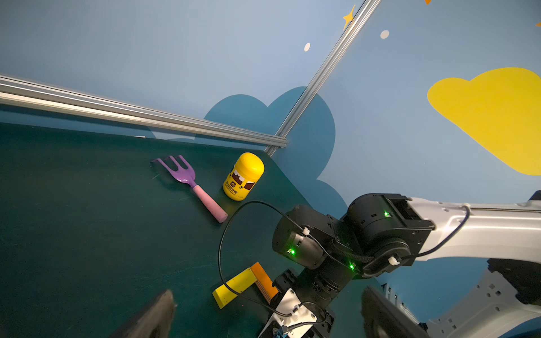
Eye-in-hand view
Q1. the yellow jar near (248, 168) broader than 4cm
Return a boolean.
A1. true

Q2. What length does the yellow jar near (248, 168) have (cm)? Digits only.
A2. 12.1

Q3. How far away from the viewer does the yellow block near (239, 283) sit (cm)? Digits only.
A3. 34.1

Q4. Tell me how far into the scene the pink handle near (220, 215) sits, measured from the camera. I need it in cm. Digits only.
A4. 41.2

